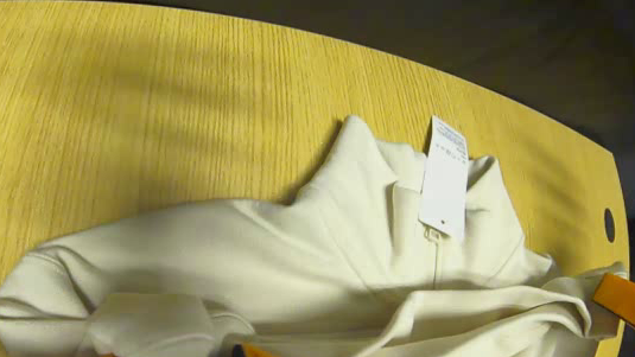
> Estimate, in the real 3D scene, the distance from pixel <444, 4> to pixel <162, 329>. In metres, please. Return JSON.
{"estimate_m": 0.274}
> Which is at a greater distance from the camera, pixel <4, 8> or pixel <162, 308>? Return JSON.
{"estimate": "pixel <4, 8>"}
> Is pixel <64, 29> nearer to the camera than pixel <162, 329>, or the other way round? Return JSON.
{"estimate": "pixel <162, 329>"}
> Is pixel <382, 289> nearer to the point the photo was taken from than pixel <297, 21>? Return JSON.
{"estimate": true}
> For this image, is pixel <444, 4> less than 0.1 m away from the camera? Return JSON.
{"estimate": false}
> Between pixel <382, 289> and pixel <162, 308>, how far is it in metres? Return JSON.
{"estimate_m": 0.121}
> Compute the norm of the vector from pixel <297, 21> to pixel <64, 29>. In metres, please. Return JSON.
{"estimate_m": 0.153}
